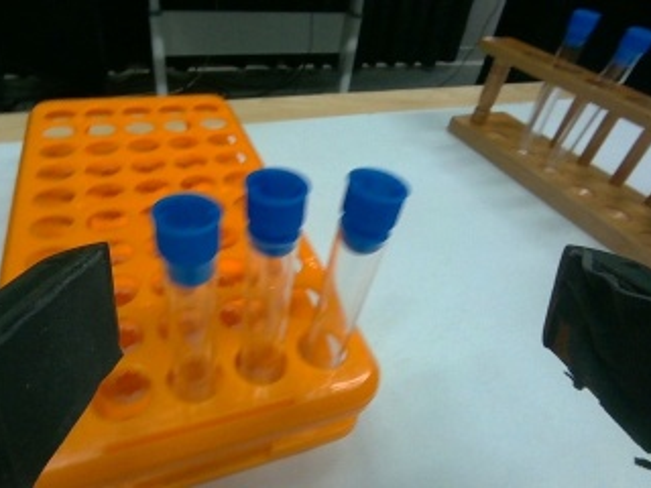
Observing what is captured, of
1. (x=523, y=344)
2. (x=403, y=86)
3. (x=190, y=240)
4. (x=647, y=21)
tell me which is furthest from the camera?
(x=403, y=86)

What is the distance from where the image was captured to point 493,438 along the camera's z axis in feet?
0.640

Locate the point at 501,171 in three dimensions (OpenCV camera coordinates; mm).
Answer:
(148, -61, 387)

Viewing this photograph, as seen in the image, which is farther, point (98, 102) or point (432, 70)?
point (432, 70)

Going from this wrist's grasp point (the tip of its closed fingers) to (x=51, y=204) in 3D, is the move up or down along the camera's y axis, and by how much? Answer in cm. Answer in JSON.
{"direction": "up", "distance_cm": 2.6}

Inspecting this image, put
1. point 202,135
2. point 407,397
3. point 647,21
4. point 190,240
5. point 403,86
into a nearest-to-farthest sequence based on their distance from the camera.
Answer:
1. point 190,240
2. point 407,397
3. point 202,135
4. point 647,21
5. point 403,86

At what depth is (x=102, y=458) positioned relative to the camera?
0.117m

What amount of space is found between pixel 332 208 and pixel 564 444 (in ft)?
0.606

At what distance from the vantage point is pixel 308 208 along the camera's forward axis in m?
0.304

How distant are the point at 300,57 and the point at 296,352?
90.01 inches

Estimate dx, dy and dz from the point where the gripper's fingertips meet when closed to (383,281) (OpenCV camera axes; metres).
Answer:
(0.033, 0.014, 0.146)

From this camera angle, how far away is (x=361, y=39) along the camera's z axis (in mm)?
2316

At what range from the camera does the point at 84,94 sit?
1.523 metres

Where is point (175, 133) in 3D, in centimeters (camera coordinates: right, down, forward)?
(-9.1, -6.7, 26.1)

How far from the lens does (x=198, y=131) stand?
0.266 meters

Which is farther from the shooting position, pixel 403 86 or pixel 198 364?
pixel 403 86

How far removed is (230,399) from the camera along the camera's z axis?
136mm

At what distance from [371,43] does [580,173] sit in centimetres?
222.8

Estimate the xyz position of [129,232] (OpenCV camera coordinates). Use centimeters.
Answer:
(-8.6, -0.5, 18.7)

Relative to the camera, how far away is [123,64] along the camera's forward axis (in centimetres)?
188.6

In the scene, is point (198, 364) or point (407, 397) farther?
point (407, 397)

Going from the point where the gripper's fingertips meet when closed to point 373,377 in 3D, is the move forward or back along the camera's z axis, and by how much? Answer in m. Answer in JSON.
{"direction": "forward", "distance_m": 0.041}

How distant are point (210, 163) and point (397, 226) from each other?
133 mm

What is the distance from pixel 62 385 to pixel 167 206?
4.6 centimetres

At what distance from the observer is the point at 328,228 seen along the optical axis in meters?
0.290

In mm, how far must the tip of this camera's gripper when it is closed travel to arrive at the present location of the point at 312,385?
50

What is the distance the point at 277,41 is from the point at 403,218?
159.6cm
